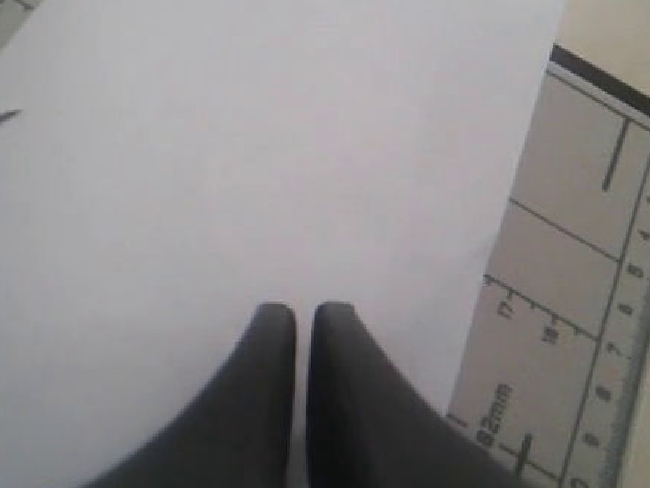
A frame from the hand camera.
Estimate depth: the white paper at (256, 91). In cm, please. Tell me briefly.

16.5 cm or so.

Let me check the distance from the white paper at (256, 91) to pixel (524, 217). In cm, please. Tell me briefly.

Looks like 6.8 cm.

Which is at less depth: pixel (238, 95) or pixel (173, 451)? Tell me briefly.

pixel (173, 451)

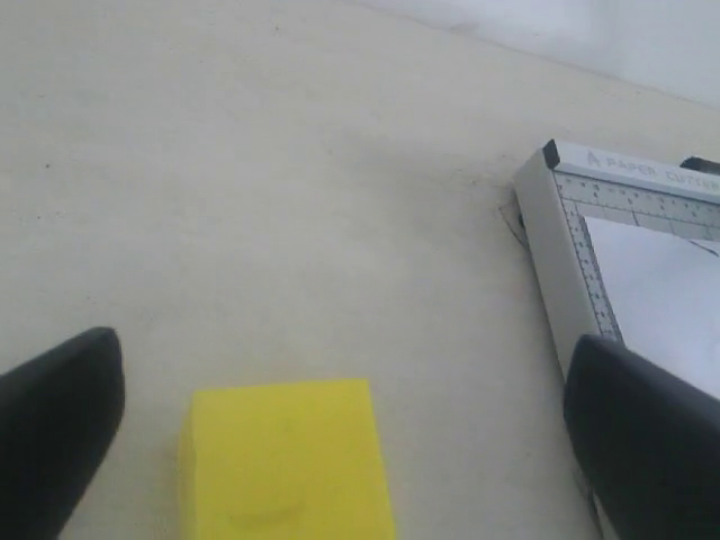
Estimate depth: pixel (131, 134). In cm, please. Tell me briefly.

30.4 cm or so.

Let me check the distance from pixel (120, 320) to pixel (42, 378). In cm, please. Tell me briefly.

Looks like 16.8 cm.

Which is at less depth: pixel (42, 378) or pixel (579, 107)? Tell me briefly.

pixel (42, 378)

